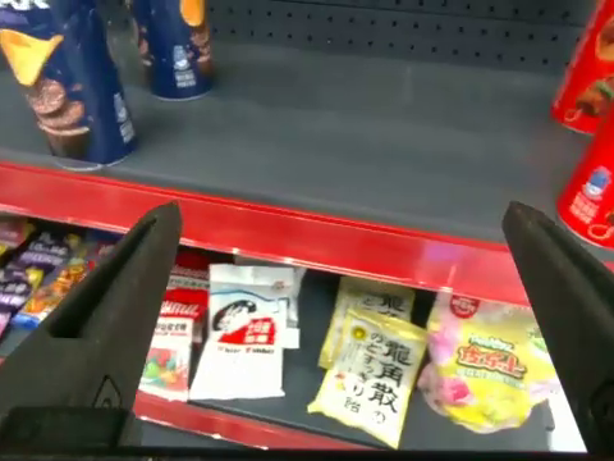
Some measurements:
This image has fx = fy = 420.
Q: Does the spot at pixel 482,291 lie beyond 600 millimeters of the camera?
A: no
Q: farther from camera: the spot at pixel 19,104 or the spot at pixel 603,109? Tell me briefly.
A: The spot at pixel 19,104, by depth.
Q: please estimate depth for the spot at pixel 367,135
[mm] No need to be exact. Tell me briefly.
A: Looks like 367 millimeters.
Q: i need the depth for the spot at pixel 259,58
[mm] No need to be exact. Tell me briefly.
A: Close to 495 millimeters.
